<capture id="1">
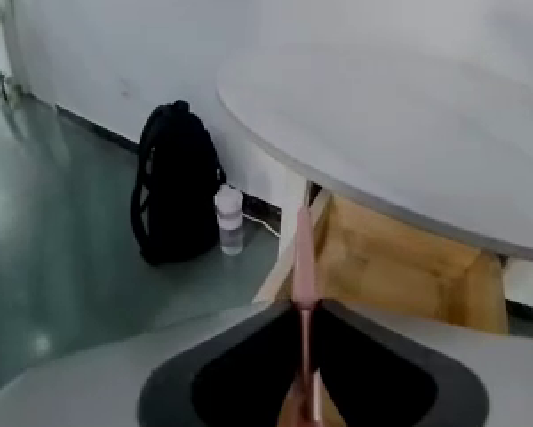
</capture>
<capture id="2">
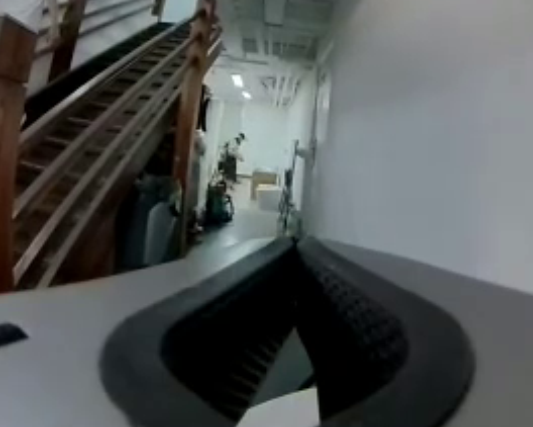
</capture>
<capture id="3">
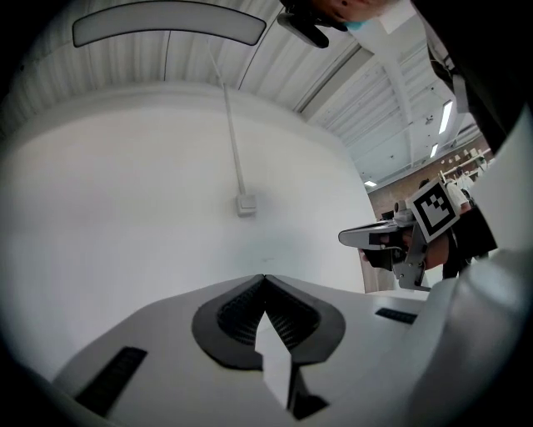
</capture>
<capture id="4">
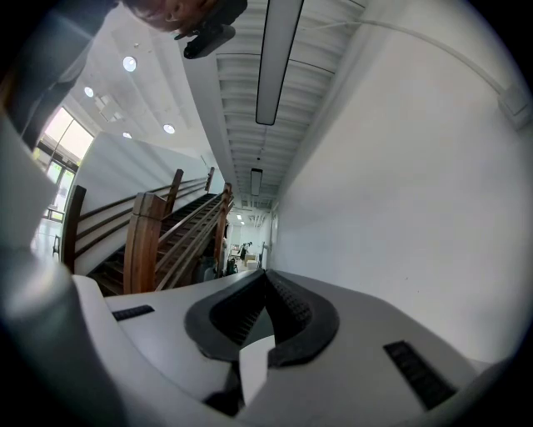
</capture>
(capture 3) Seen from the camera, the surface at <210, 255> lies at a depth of 44.7 cm.
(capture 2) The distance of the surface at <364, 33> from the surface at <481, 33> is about 124.0 cm.
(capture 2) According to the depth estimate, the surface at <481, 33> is 55.6 cm from the camera.
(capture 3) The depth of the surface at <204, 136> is 60.1 cm.
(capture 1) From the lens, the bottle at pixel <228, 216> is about 93.9 cm away.
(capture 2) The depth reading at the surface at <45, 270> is 148.2 cm.
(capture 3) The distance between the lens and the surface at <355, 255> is 94.5 cm.
